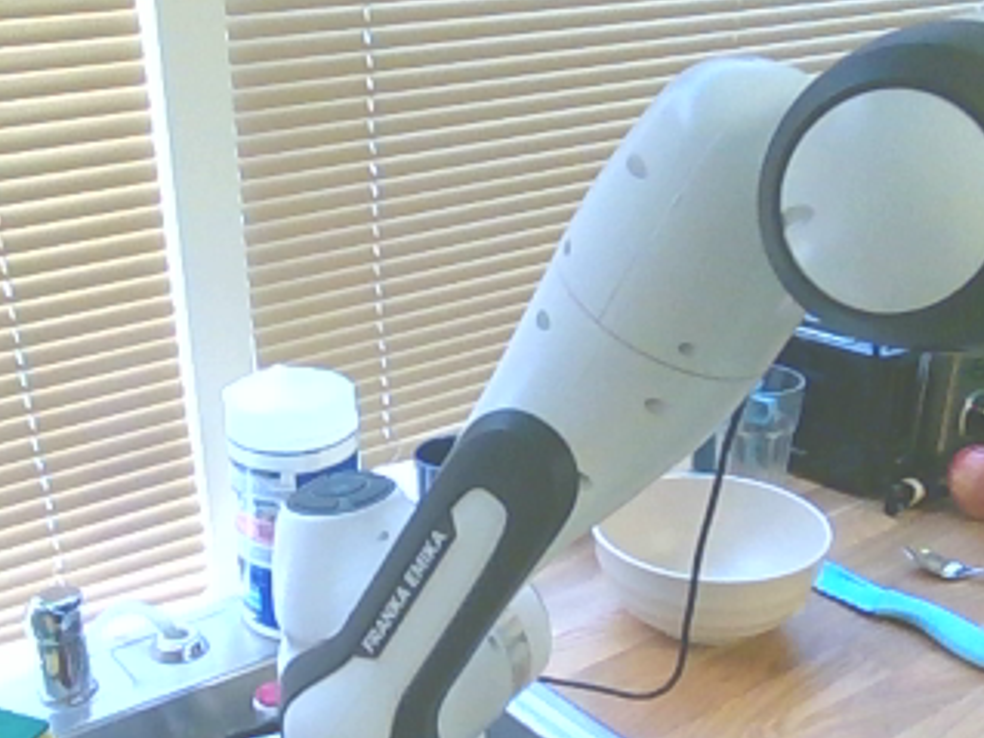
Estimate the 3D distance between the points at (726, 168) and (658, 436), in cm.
12.2
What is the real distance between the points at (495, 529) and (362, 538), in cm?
17.1
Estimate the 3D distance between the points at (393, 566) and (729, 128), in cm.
24.6
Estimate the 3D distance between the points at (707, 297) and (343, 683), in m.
0.263
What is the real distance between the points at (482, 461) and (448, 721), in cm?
16.3
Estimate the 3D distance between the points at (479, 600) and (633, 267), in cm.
16.6
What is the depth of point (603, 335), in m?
0.519
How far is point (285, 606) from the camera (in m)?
0.740
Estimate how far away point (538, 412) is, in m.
0.538
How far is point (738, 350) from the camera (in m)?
0.506
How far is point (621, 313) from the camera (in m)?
0.507
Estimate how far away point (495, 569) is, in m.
0.550
